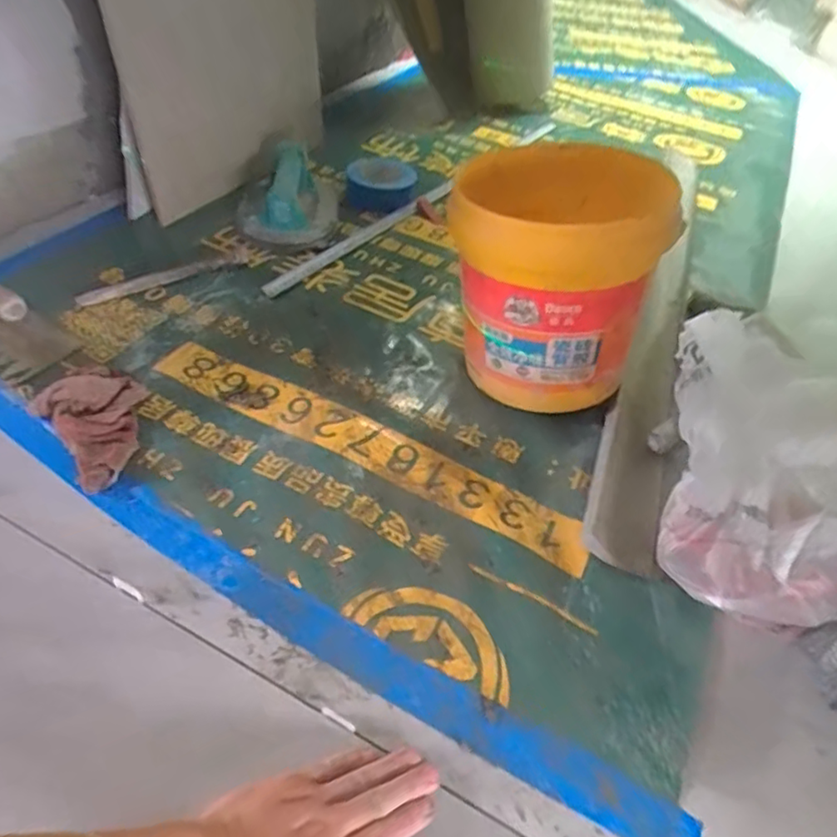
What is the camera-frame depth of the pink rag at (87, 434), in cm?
66.3
